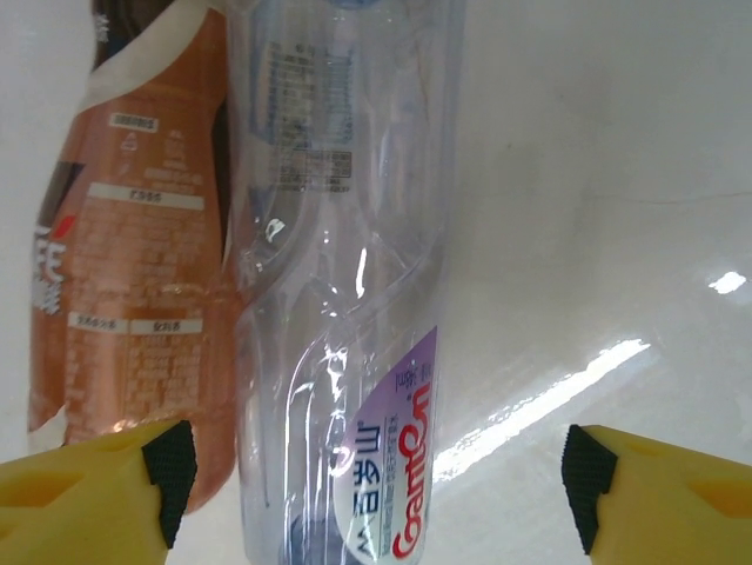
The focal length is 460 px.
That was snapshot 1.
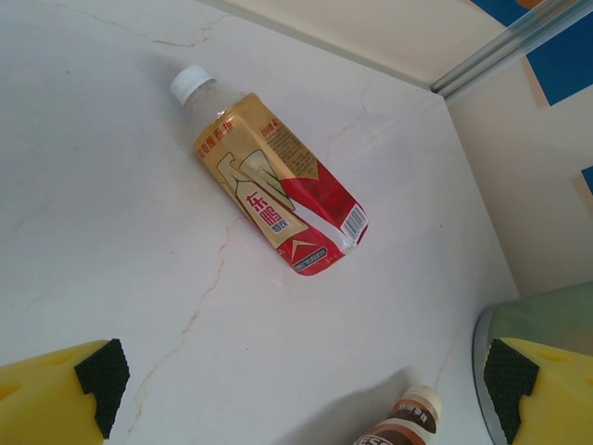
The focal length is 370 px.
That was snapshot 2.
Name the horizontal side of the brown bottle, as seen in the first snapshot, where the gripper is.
right

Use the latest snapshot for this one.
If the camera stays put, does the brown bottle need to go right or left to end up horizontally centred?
left

